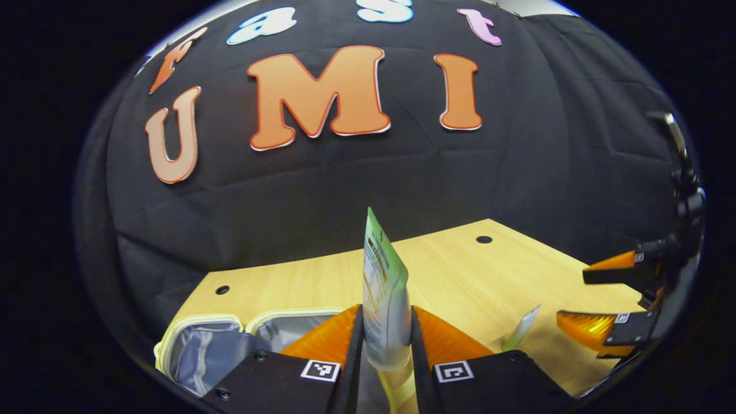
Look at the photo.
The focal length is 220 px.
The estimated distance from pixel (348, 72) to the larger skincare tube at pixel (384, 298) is 0.59 m.
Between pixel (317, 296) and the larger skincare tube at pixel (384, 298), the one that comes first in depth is the larger skincare tube at pixel (384, 298).
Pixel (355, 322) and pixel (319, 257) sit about 0.61 m from each other.
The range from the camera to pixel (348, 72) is 0.46 m.
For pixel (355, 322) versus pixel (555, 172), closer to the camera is pixel (355, 322).
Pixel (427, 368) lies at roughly 0.06 m from the camera.
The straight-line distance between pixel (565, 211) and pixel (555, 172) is 0.21 m.
